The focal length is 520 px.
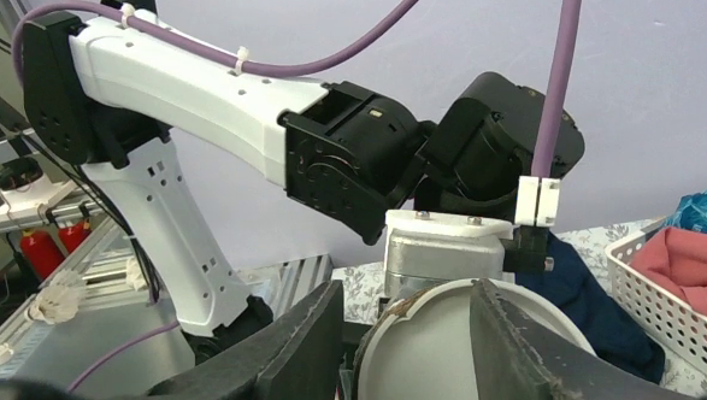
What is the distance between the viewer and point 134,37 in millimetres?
374

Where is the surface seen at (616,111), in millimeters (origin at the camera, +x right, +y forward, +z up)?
(377, 717, 128)

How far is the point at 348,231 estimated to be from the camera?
86.3cm

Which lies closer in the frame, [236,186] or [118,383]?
[118,383]

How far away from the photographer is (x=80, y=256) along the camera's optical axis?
1.138 meters

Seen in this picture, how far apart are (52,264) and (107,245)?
5.824 ft

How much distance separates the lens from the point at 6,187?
1.373 metres

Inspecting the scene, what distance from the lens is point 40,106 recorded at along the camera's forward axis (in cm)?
41.7

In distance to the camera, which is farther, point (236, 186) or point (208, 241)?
point (236, 186)

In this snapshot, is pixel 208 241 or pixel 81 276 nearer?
pixel 208 241

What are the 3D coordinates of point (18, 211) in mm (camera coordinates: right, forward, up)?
(-829, 1381, -31)

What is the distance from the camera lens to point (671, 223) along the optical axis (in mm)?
552

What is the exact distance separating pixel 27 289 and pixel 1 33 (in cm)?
245.2

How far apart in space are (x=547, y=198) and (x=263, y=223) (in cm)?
72.2

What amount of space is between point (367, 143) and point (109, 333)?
721 millimetres

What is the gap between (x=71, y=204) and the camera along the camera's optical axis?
1.355 metres

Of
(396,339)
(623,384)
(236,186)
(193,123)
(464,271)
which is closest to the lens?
(623,384)

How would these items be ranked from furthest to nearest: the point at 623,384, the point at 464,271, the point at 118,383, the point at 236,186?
the point at 236,186, the point at 118,383, the point at 464,271, the point at 623,384

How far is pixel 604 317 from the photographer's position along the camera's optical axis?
558 millimetres

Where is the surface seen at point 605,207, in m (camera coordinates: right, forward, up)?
(0.400, 0.790, -0.012)

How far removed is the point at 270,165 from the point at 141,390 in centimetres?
52.2

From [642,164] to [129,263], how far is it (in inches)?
36.74

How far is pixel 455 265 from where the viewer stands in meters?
0.181
